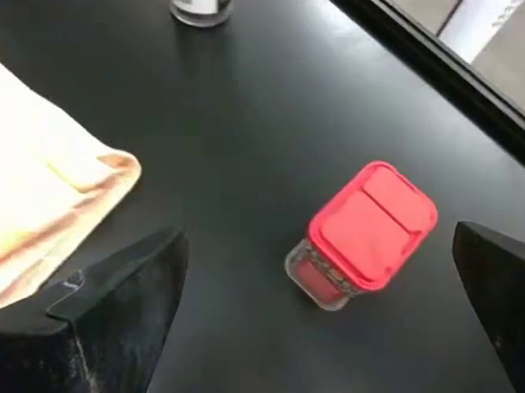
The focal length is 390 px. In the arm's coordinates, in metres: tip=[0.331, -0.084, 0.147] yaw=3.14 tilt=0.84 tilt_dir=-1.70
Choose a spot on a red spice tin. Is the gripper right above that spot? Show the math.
Red spice tin: at (373, 222)
Going straight down, the gripper lands at: (275, 317)
Offset right in the image ~ 0.042 m
Offset up in the image ~ 0.037 m
Image right, in the arm's axes = (cos(yaw), sin(yaw)) = (cos(3.14), sin(3.14)) = (-1.000, 0.002)
Image up, in the arm's axes = (-sin(yaw), cos(yaw)) = (-0.002, -1.000)
Move = offset right * image right + offset up * image up = 0.042 * (-1.000, 0.002) + 0.037 * (-0.002, -1.000) = (-0.042, -0.037) m
New position = tip + move = (0.331, -0.084) + (-0.042, -0.037) = (0.289, -0.121) m
Distance to move = sqrt((-0.042)**2 + (-0.037)**2) = 0.056 m
Lined up (within 0.02 m)? 0.056 >= 0.02, so no
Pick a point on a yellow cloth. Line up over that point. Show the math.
Yellow cloth: at (23, 181)
Going straight down, the gripper lands at: (275, 317)
Offset right in the image ~ -0.152 m
Offset up in the image ~ 0.066 m
Image right, in the arm's axes = (cos(yaw), sin(yaw)) = (cos(3.14), sin(3.14)) = (-1.000, 0.002)
Image up, in the arm's axes = (-sin(yaw), cos(yaw)) = (-0.002, -1.000)
Move = offset right * image right + offset up * image up = -0.152 * (-1.000, 0.002) + 0.066 * (-0.002, -1.000) = (0.152, -0.066) m
New position = tip + move = (0.331, -0.084) + (0.152, -0.066) = (0.483, -0.150) m
Distance to move = sqrt(0.152**2 + (-0.066)**2) = 0.166 m
Lined up already (within 0.02 m)? 0.166 >= 0.02, so no
